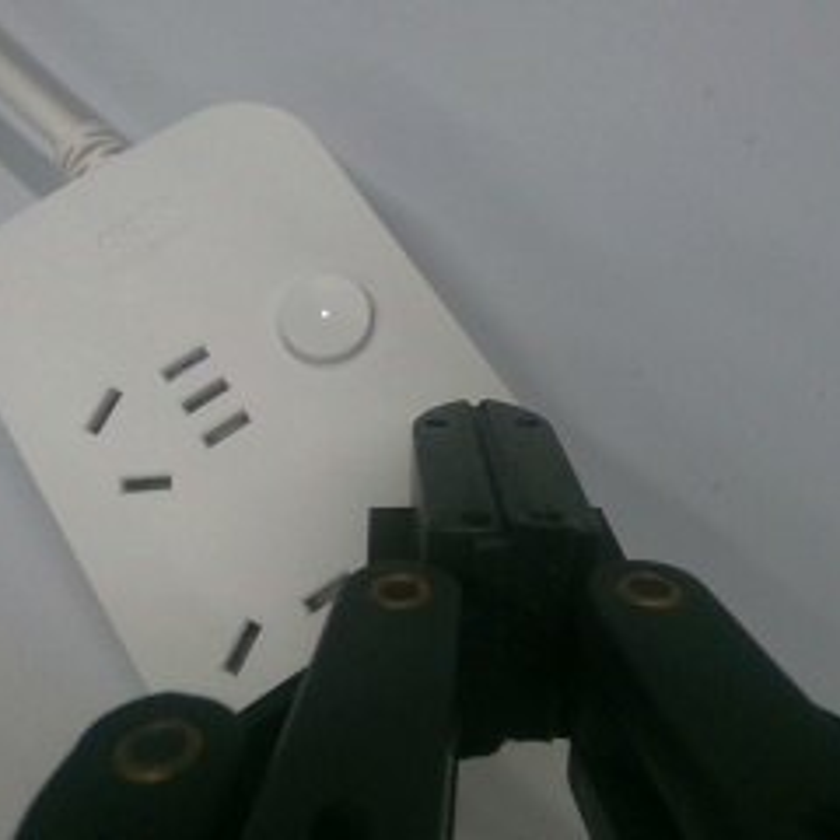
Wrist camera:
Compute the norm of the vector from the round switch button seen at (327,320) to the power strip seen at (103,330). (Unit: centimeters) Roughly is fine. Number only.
4
